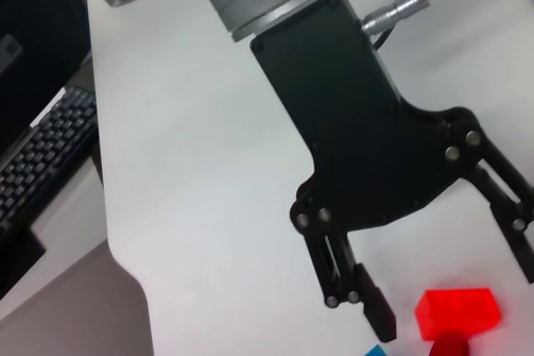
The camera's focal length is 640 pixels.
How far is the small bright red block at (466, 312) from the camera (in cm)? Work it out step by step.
Actual span ≈ 3.7 cm
Endpoints: (416, 316), (499, 311)
Span in pixels = √((499 - 416)² + (316 - 311)²) = 83 px
Depth = focal length × actual span / span in pixels = 640 × 3.7 / 83 = 28.5 cm
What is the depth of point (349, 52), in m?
0.234
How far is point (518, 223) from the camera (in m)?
0.263
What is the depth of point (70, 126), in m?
0.866
